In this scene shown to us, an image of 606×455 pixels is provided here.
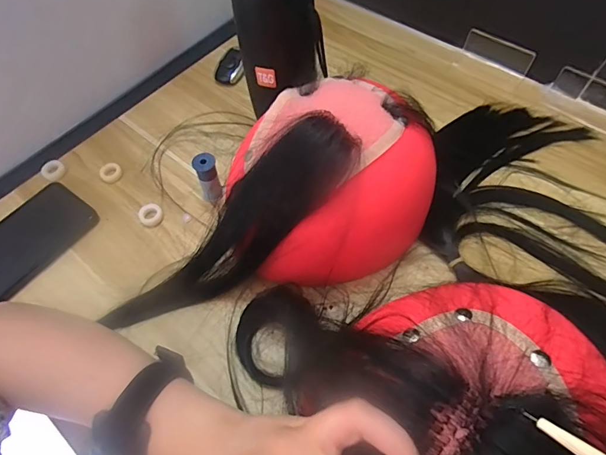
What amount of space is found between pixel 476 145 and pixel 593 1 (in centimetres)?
29.7

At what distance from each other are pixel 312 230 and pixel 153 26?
13.74 inches

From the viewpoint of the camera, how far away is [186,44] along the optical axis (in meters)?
0.542

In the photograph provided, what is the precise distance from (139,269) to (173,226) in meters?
0.054

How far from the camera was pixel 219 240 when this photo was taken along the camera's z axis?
316 millimetres

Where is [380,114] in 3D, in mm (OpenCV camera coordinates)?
(56, -83, 303)

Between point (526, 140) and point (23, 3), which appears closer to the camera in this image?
point (23, 3)

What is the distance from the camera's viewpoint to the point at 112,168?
42.5 centimetres

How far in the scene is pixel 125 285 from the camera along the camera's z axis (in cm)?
35.9

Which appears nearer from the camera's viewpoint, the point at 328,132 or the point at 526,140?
the point at 328,132

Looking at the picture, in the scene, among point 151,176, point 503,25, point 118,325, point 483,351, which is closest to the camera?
point 483,351

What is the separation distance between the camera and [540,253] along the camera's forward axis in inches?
14.80

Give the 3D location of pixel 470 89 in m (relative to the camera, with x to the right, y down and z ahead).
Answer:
(0.198, -0.164, 0.493)

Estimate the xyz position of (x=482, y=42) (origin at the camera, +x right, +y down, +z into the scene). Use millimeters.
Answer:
(221, -229, 517)

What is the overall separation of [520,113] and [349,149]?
299 millimetres

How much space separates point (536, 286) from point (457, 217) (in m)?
0.090

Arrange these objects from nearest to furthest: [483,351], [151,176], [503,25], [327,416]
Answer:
1. [327,416]
2. [483,351]
3. [151,176]
4. [503,25]

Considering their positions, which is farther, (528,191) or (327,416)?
(528,191)

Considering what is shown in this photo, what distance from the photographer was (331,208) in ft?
0.934

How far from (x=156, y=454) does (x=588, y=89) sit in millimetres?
552

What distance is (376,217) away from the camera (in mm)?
299

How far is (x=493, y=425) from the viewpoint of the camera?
18.8cm

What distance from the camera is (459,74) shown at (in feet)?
1.661
